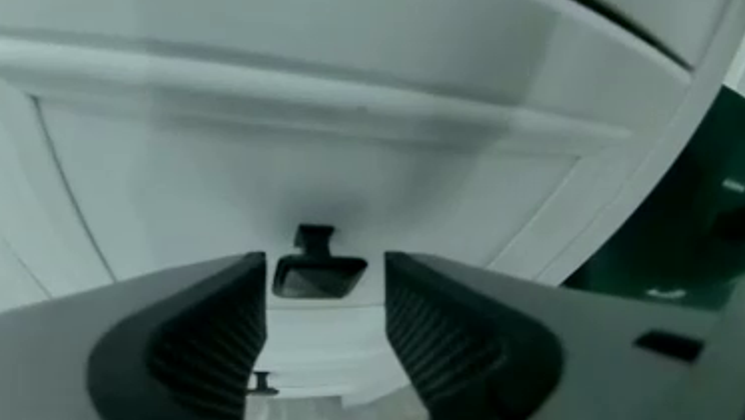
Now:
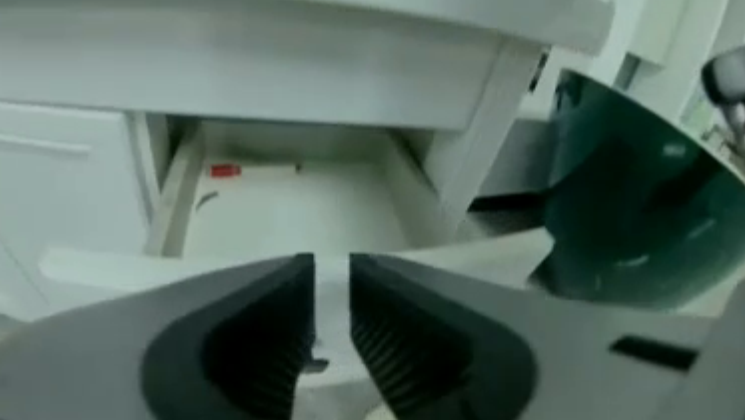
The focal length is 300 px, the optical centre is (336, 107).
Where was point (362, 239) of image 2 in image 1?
hidden
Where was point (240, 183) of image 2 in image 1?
hidden
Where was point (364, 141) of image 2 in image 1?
hidden
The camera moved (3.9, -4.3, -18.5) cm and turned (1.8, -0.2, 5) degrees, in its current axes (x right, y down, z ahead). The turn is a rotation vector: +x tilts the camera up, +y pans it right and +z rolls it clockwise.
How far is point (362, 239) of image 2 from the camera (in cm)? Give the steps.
In image 1: hidden, so can't triangulate
Depth by eye ≈ 31.5 cm
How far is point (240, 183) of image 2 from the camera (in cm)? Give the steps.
In image 1: hidden, so can't triangulate
Depth by eye ≈ 33.9 cm
